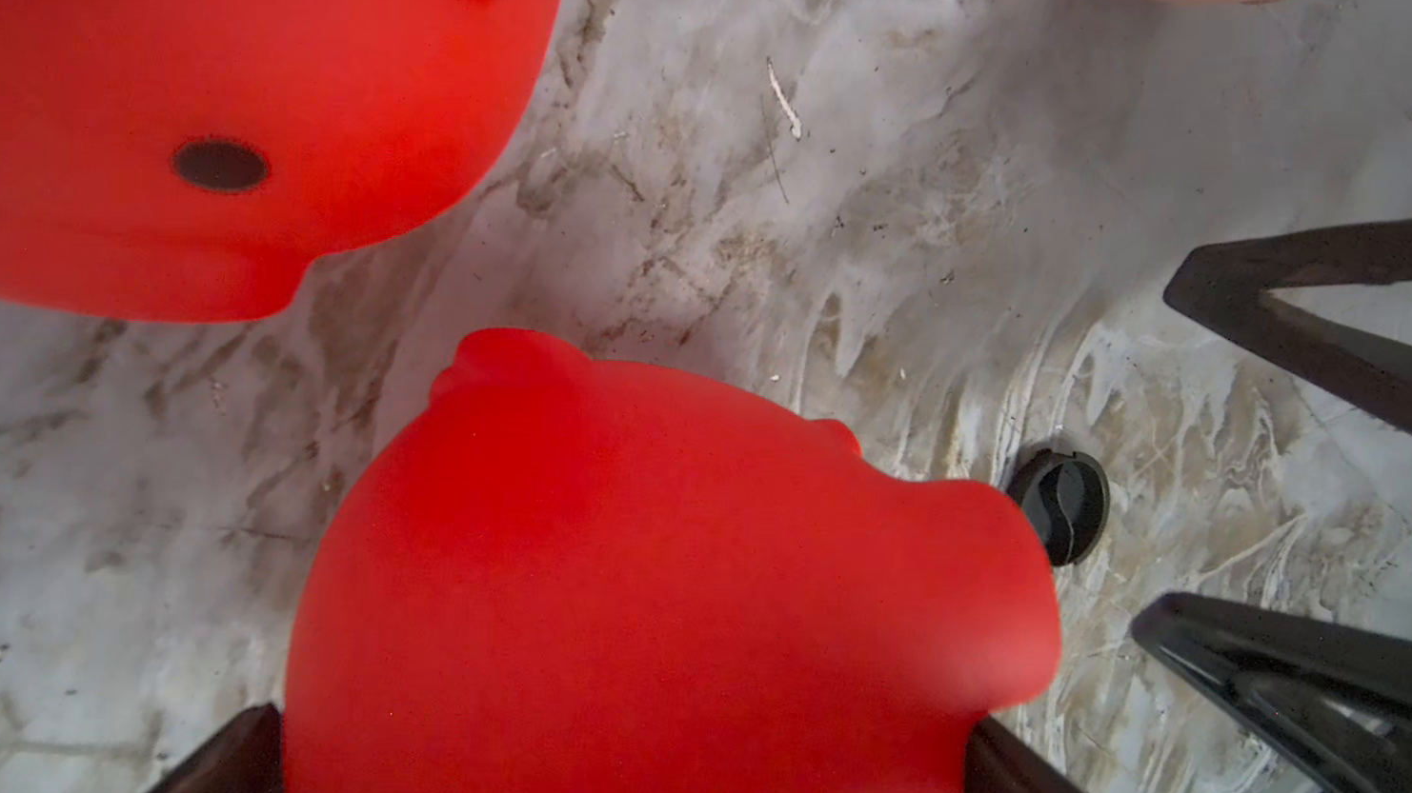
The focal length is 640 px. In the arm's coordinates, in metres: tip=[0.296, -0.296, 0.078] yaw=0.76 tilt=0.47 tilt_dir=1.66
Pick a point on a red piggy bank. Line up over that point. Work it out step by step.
Red piggy bank: at (656, 646)
Going straight down, the gripper lands at: (611, 733)
Offset right in the image ~ -0.001 m
Offset up in the image ~ 0.023 m
Image right, in the arm's axes = (cos(yaw), sin(yaw)) = (cos(0.76), sin(0.76)) = (0.725, 0.689)
Image up, in the arm's axes = (-sin(yaw), cos(yaw)) = (-0.689, 0.725)
Move = offset right * image right + offset up * image up = -0.001 * (0.725, 0.689) + 0.023 * (-0.689, 0.725) = (-0.017, 0.016) m
New position = tip + move = (0.296, -0.296) + (-0.017, 0.016) = (0.279, -0.280) m
Distance to move = sqrt((-0.017)**2 + 0.016**2) = 0.023 m
Lined up before the move (within 0.02 m)? 0.023 >= 0.02, so no
